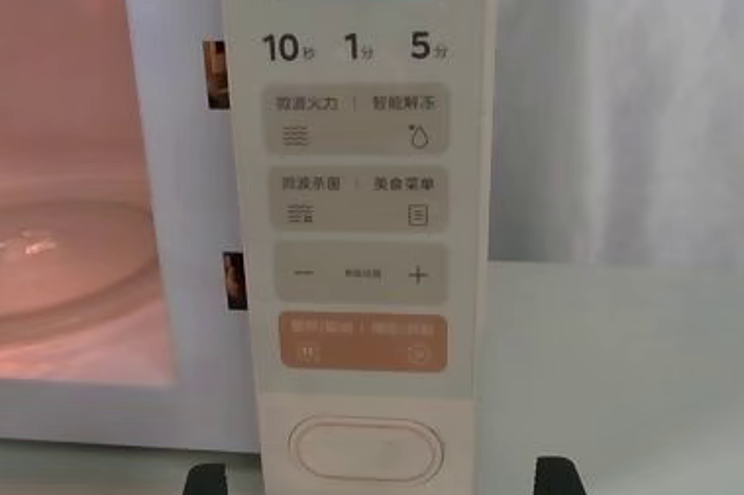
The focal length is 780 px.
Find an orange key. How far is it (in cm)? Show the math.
Position in the image: (362, 340)
Endpoints: (281, 340), (446, 343)
Size in pixels = sqrt((446 - 281)**2 + (343 - 340)**2) = 165 px
True size ~ 5.8 cm
Distance = focal length * true size / size in pixels = 780 * 5.8 / 165 = 27.4 cm
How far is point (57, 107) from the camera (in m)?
0.581
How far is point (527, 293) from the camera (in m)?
0.493
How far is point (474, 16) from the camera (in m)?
0.228
